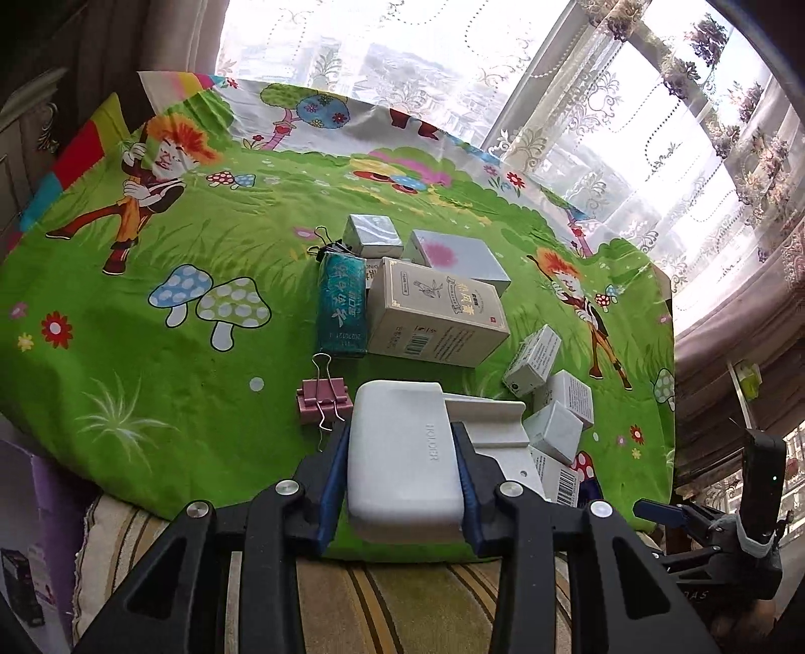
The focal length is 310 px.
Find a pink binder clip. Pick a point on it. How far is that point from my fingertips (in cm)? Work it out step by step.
Where the fingertips would meet: pixel (396, 428), depth ≈ 13.1 cm
Pink binder clip: pixel (324, 397), depth ≈ 17.8 cm
Forward = object depth − fingertip depth = 17.8 − 13.1 = 4.7 cm
Right of the fingertips ≈ -4.2 cm
Down from the fingertips ≈ -0.6 cm
Total distance = √(forward² + right² + down²) = √(4.7² + (-4.2)² + (-0.6)²) = 6.3 cm
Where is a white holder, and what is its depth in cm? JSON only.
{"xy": [405, 462], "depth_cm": 8.8}
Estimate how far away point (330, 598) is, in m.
0.115
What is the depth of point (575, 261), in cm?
49.8
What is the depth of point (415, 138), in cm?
47.9
